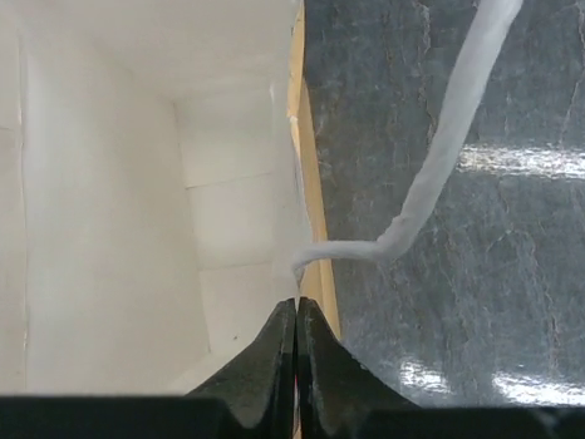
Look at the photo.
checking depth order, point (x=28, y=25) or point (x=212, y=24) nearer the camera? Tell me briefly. Closer: point (x=28, y=25)
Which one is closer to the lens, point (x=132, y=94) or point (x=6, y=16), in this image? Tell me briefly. The closer one is point (x=6, y=16).
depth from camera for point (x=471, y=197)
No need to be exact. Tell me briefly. It's roughly 37 centimetres from the lens.
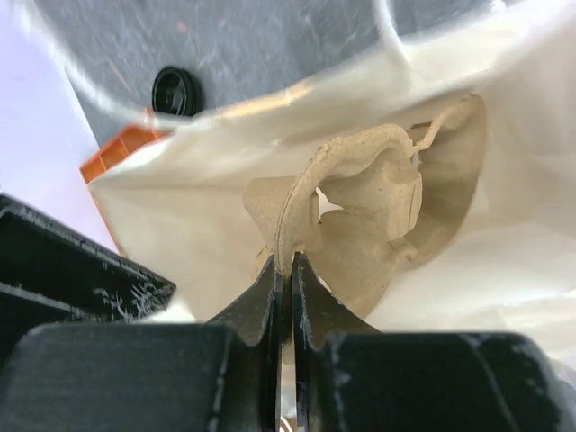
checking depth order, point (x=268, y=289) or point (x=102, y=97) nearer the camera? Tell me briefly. Closer: point (x=268, y=289)
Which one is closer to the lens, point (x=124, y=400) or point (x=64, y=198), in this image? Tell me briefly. The closer one is point (x=124, y=400).
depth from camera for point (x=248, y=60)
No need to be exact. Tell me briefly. It's roughly 47 centimetres from the lens.
